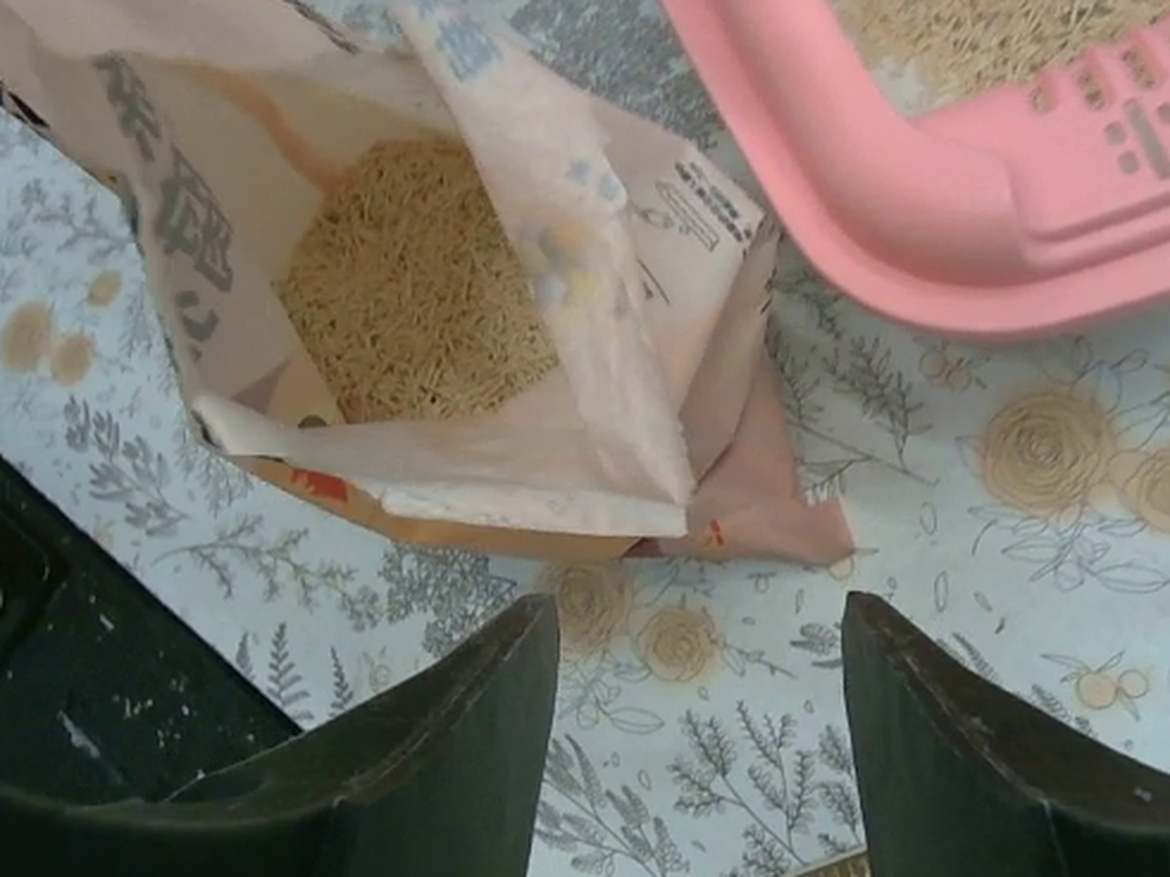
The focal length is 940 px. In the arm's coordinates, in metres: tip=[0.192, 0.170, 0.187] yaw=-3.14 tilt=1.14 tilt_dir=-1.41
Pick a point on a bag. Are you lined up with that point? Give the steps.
Bag: at (656, 463)
Spot straight below the gripper: (880, 670)
Error right in the image ≈ -0.020 m
Error up in the image ≈ 0.034 m
Image right, in the arm's axes = (cos(yaw), sin(yaw)) = (cos(-3.14), sin(-3.14)) = (-1.000, -0.002)
Image up, in the arm's axes = (-sin(yaw), cos(yaw)) = (0.002, -1.000)
Move = error right × image right + error up × image up = -0.020 × (-1.000, -0.002) + 0.034 × (0.002, -1.000) = (0.020, -0.034) m
Target = tip + move = (0.192, 0.170) + (0.020, -0.034) = (0.212, 0.136) m
Length of the move = √(0.020² + (-0.034)²) = 0.039 m
Lined up (within 0.02 m)? 0.039 ≥ 0.02, so no
